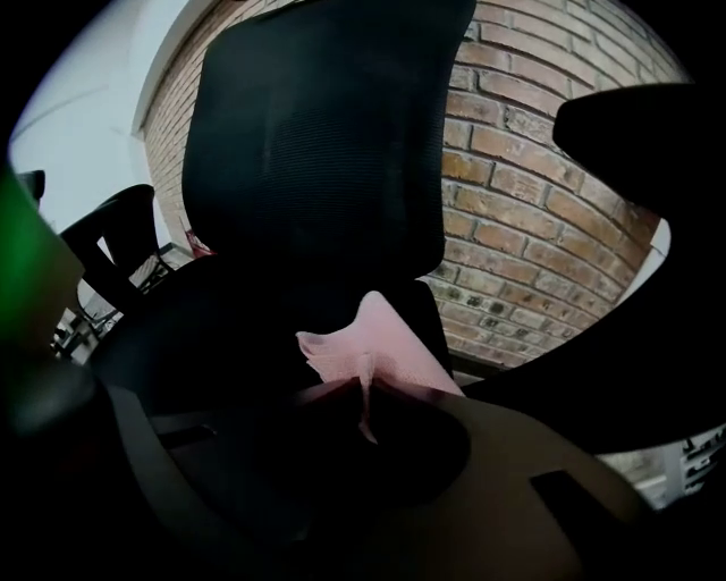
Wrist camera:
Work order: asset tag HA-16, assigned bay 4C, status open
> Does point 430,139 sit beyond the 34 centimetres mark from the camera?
No
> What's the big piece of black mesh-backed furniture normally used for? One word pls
Sitting
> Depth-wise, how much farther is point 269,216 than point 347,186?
3.9 centimetres
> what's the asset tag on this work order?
HA-16
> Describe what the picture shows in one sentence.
A wide-angle wrist view shows a piece of pink fabric at the gripper in front of a black office chair, with a brick wall behind.
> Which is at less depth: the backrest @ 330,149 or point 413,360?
Point 413,360
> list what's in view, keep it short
black chairs, pink cloth, brick wall, white wall
